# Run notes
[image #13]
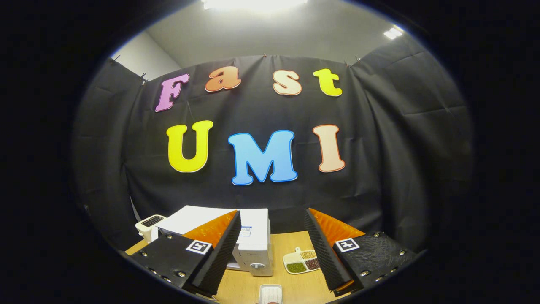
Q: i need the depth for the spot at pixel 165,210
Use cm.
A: 59 cm.
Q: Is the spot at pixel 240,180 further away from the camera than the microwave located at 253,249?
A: yes
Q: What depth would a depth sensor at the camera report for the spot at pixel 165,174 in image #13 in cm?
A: Its depth is about 61 cm.
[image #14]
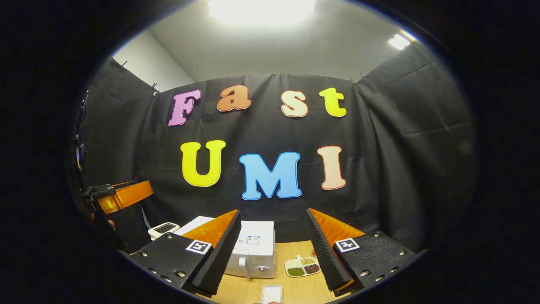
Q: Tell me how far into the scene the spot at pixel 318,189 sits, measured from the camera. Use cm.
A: It's 76 cm away.
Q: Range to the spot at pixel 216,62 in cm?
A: Somewhere near 155 cm.
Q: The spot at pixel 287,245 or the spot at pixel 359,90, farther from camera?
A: The spot at pixel 359,90, I'd say.
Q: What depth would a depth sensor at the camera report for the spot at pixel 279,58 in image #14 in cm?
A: 160 cm from the camera.
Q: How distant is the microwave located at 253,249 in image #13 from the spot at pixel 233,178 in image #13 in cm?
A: ~46 cm
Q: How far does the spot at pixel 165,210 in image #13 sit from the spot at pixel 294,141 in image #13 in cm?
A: Just about 94 cm.
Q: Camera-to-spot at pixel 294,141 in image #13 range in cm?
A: 72 cm or so.
